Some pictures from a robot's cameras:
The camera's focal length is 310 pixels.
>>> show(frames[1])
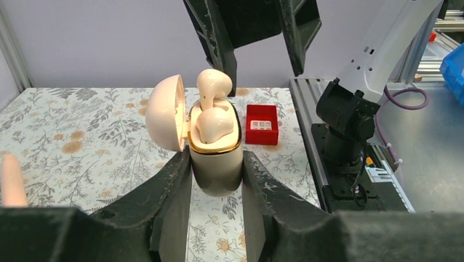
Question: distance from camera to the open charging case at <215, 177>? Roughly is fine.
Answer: 13 cm.

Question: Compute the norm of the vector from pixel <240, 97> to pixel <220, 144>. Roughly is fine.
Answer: 65 cm.

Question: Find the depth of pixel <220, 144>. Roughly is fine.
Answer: 12 cm.

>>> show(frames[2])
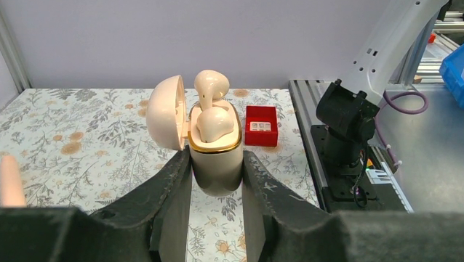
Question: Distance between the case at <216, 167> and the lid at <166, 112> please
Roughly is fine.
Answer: 3 cm.

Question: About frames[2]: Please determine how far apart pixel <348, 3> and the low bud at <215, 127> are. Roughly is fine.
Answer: 73 cm.

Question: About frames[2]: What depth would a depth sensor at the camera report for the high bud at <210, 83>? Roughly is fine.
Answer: 14 cm.

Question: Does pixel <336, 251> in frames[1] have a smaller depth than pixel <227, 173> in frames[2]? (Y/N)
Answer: Y.

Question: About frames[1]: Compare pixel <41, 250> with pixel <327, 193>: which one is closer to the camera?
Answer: Pixel <41, 250>.

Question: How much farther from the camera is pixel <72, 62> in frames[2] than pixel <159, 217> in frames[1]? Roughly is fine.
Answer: 73 cm.

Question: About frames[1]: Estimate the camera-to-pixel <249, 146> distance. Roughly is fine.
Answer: 63 cm.

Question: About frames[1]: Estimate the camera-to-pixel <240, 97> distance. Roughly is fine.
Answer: 77 cm.

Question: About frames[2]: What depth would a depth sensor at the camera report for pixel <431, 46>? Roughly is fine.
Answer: 102 cm.

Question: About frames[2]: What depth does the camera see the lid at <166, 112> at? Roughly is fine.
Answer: 12 cm.

